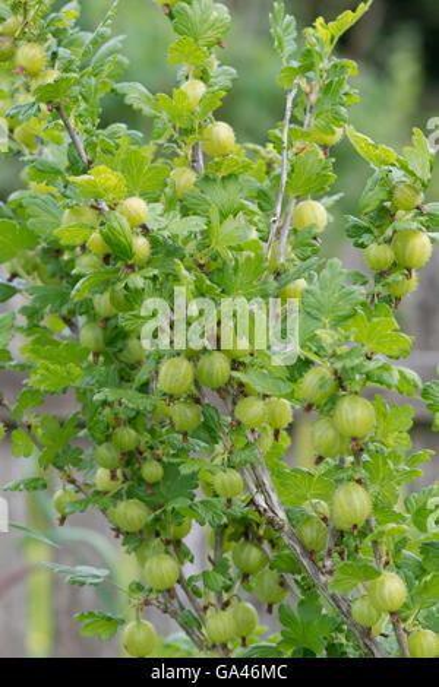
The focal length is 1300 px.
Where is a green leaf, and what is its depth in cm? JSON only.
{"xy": [81, 575], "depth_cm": 70.9}
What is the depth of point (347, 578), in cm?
61.1
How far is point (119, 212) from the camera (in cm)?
62.6
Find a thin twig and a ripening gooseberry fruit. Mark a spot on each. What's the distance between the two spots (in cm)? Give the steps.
Thin twig: at (283, 170), depth: about 64.7 cm
Ripening gooseberry fruit: at (350, 506), depth: about 59.8 cm
Offset across the image: about 16.4 cm
Depth offset = 64.7 - 59.8 = 4.9 cm
Distance = sqrt(offset across the image^2 + depth offset^2) = sqrt(16.4^2 + 4.9^2) = 17.1 cm
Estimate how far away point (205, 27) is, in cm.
67.0
